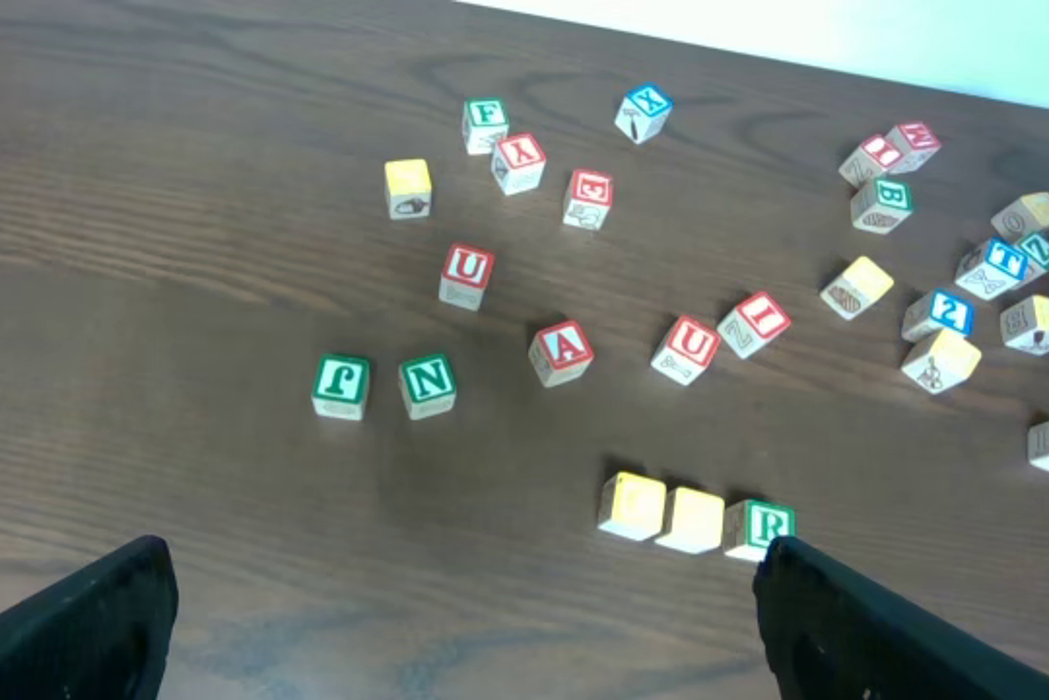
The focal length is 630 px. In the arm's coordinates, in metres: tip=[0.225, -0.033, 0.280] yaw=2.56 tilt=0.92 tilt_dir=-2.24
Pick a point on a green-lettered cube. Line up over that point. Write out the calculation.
Green-lettered cube: at (342, 382)
Spot straight below the gripper: (396, 639)
Offset right in the image ≈ -0.040 m
Offset up in the image ≈ 0.141 m
Image right, in the arm's axes = (cos(yaw), sin(yaw)) = (cos(2.56), sin(2.56)) = (-0.836, 0.549)
Image up, in the arm's axes = (-sin(yaw), cos(yaw)) = (-0.549, -0.836)
Move = offset right * image right + offset up * image up = -0.040 * (-0.836, 0.549) + 0.141 * (-0.549, -0.836) = (-0.044, -0.140) m
Target = tip + move = (0.225, -0.033) + (-0.044, -0.140) = (0.181, -0.173) m
Distance to move = sqrt((-0.044)^2 + (-0.140)^2) = 0.147 m
Already lined up (within 0.02 m)? 0.147 >= 0.02, so no
